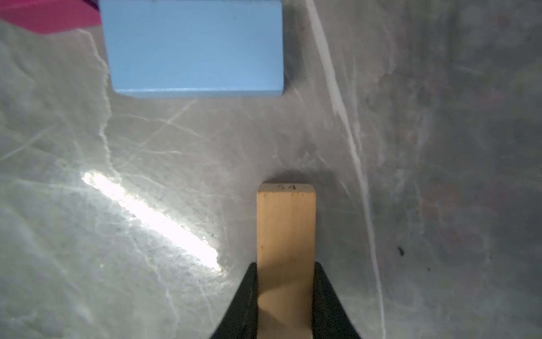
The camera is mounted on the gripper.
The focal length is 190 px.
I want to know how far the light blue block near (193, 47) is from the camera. About 67 mm.
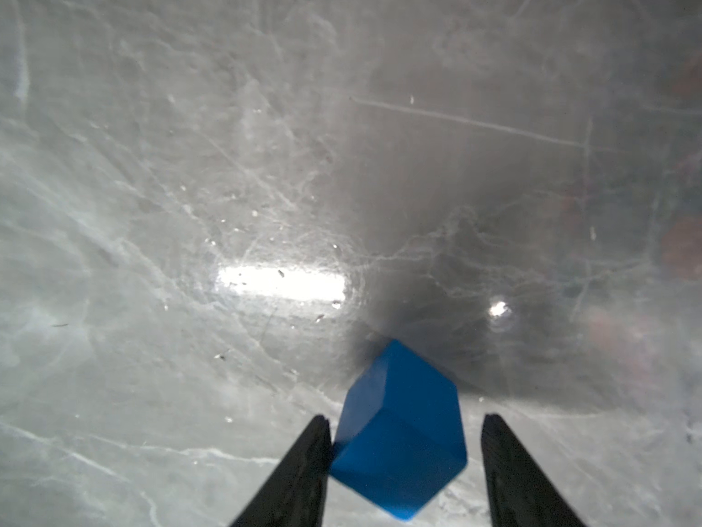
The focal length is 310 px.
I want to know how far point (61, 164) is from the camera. About 104 mm.
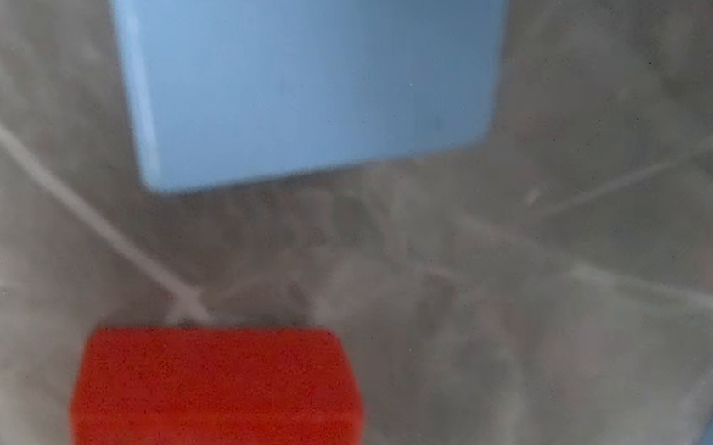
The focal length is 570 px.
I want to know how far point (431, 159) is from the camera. About 69 mm.
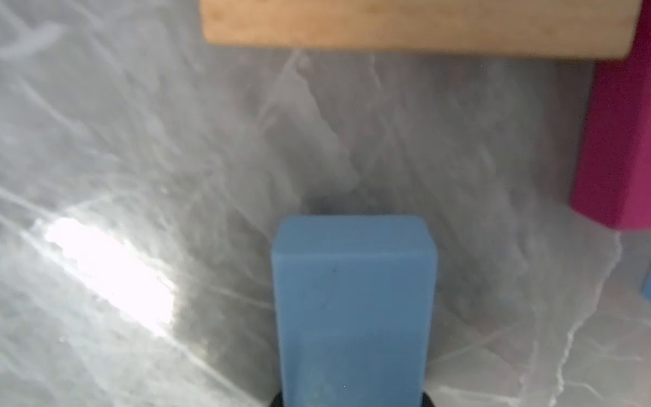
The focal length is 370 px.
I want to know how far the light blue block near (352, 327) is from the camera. About 68 mm.
